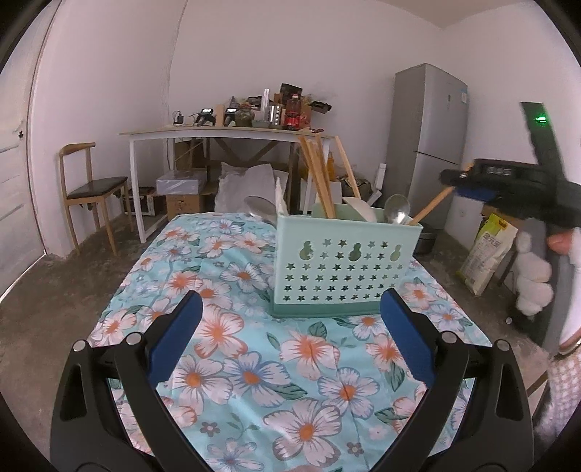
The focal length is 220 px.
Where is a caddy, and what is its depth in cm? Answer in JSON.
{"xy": [345, 268], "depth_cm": 26.8}
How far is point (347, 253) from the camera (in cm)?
25.9
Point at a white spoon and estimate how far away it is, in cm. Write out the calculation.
Location: (359, 207)
Endpoints: (349, 196), (377, 222)
Apparent size = sqrt((377 - 349)^2 + (222 - 196)^2) = 38 px
True size: about 4.6 cm
Depth = focal length * true size / apparent size = 220 * 4.6 / 38 = 26.6 cm
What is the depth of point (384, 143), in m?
2.244
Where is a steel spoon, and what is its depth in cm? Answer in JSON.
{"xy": [261, 210], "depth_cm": 29.4}
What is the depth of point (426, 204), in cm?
191.1
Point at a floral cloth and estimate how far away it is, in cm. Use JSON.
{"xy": [232, 348], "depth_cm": 22.0}
